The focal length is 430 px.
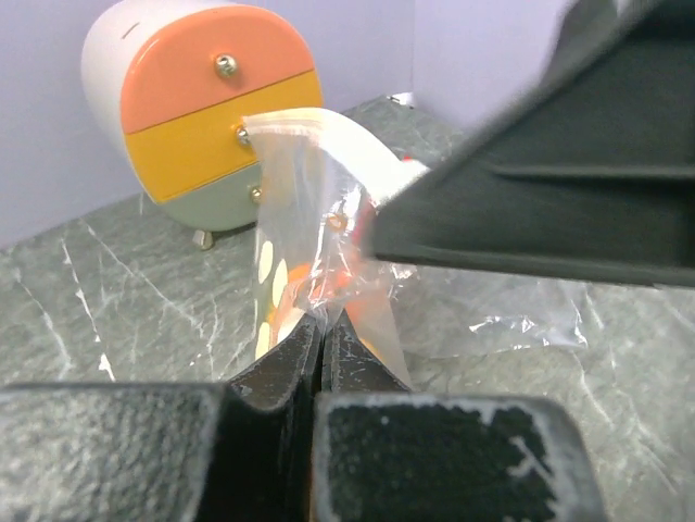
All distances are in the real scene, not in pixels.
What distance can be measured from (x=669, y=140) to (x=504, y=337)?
34.2 cm

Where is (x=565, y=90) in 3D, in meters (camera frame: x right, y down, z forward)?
(0.051, -0.041, 0.099)

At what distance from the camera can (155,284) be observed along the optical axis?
0.498m

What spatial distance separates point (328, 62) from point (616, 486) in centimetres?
67.3

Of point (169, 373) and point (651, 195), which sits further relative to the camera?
point (169, 373)

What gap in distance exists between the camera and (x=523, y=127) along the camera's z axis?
100 mm

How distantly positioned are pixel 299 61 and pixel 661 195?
0.438 meters

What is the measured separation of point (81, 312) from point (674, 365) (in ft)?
1.975

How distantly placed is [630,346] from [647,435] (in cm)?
8.7

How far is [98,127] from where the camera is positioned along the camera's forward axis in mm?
555

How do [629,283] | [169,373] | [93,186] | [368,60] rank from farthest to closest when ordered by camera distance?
[368,60]
[93,186]
[169,373]
[629,283]

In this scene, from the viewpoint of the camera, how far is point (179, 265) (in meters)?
0.518

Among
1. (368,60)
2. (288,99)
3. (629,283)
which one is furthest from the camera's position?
(368,60)

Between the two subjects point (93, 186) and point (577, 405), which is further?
point (93, 186)

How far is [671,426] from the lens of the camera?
1.116 ft

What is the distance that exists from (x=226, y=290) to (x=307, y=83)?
0.254 meters

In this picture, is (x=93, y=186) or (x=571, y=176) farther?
(x=93, y=186)

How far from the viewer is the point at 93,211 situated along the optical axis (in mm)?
613

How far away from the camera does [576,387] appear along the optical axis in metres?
0.369

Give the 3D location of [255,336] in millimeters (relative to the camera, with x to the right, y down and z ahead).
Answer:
(-92, 74, 434)

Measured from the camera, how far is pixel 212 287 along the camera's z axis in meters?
0.489

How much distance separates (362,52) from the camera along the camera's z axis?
2.389 feet

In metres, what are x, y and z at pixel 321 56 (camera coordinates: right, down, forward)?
(-0.040, -0.338, 0.688)
